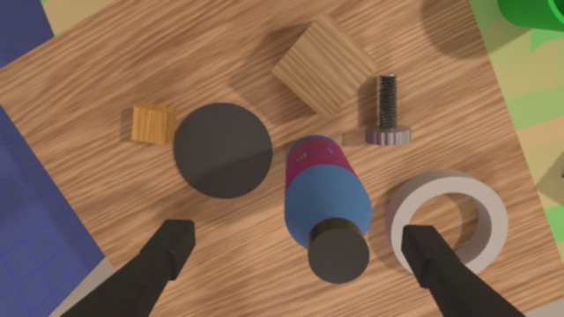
**Question:** How far does the point at (63, 167) sit to either side of the jaws, in centimetres? Roughly is fine. Answer in JSON. Count right as positive.
**Answer:** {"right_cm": -22}

**Question:** Looking at the gripper, is the bolt at (388, 117) off to its left or its right? Answer in JSON.
**Answer:** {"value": "right"}

**Question:** Would the tool's pointing direction hit within 5 centimetres of the bottle at (327, 209)? Answer in JSON.
**Answer:** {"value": true}

**Question:** Which way is the roll of tape at (443, 182), left or right of the gripper jaws? Answer in JSON.
**Answer:** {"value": "right"}

**Question:** what is distance of the bottle at (327, 209) to the camera
Report lengths in centimetres. Roughly is fine. Answer in JSON.
**Answer:** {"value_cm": 20}

**Question:** Approach-axis distance from fingertips to the cube at (153, 124), please. Report lengths in centimetres. Roughly is fine. Answer in JSON.
**Answer:** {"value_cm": 19}

**Question:** What is the separation between the fingertips and the coaster at (223, 151), in centimetres? Roughly is fine. Answer in JSON.
**Answer:** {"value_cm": 22}

